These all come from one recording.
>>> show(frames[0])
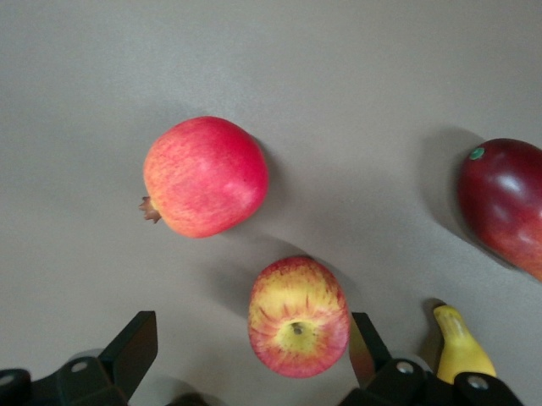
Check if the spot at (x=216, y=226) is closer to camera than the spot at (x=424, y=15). Yes
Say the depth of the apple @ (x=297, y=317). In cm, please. 20
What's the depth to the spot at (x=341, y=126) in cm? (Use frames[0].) 24
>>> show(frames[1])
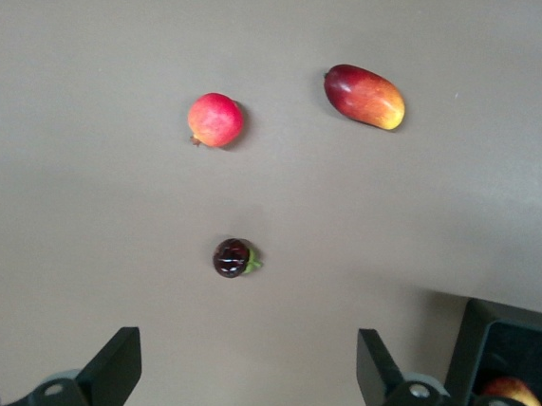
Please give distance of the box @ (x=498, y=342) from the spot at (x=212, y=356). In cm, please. 45
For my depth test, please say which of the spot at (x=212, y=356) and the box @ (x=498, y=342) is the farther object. spot at (x=212, y=356)
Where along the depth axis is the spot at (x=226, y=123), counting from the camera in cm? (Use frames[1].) 53
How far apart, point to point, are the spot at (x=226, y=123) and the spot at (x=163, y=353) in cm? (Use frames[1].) 43
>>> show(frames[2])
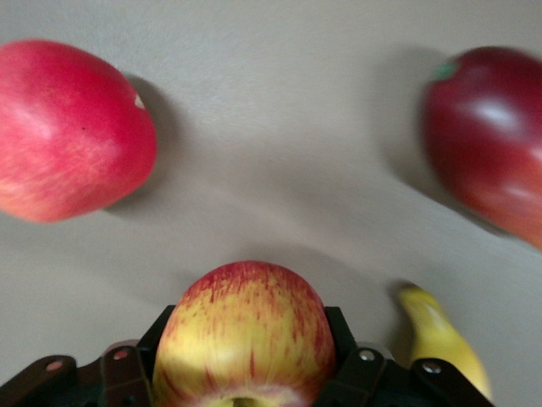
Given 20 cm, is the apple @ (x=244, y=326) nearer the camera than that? Yes
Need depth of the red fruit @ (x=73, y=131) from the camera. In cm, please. 12
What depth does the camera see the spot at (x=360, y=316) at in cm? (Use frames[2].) 21
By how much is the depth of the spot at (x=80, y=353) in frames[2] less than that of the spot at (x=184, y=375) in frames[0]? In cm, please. 6
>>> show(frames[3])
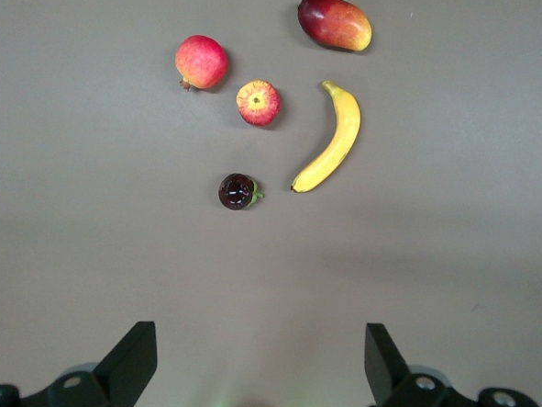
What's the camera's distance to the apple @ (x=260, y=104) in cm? 55
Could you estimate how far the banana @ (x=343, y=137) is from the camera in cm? 57
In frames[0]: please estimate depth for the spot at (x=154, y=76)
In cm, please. 24
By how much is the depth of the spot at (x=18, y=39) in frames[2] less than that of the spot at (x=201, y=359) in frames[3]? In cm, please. 52
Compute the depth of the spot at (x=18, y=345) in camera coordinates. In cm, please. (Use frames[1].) 72
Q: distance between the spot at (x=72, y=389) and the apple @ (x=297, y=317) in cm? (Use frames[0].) 13
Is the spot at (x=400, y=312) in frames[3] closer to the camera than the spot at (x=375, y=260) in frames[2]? No
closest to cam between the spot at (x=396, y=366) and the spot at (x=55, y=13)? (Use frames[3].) spot at (x=396, y=366)
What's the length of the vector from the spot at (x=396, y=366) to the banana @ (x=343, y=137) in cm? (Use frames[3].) 49
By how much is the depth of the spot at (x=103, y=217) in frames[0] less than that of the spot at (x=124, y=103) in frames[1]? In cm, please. 36
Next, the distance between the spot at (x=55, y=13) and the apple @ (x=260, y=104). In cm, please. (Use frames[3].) 39
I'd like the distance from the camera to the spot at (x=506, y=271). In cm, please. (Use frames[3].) 63
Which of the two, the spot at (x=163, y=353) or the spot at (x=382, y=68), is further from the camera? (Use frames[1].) spot at (x=163, y=353)
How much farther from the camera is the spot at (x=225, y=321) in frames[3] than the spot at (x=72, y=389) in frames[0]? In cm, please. 58
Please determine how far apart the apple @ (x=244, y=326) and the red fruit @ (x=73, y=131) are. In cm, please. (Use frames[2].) 9
